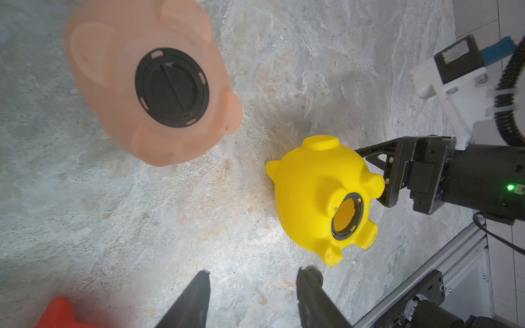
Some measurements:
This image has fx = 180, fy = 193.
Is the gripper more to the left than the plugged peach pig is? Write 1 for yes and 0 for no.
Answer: 0
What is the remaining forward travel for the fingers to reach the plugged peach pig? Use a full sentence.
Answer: In the pointing direction, the distance still to close between the jaws and the plugged peach pig is 6 cm.
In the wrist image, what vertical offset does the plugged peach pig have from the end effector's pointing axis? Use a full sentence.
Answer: The TCP, moving up or down in the tool frame to center on the plugged peach pig, needs to go 8 cm up.
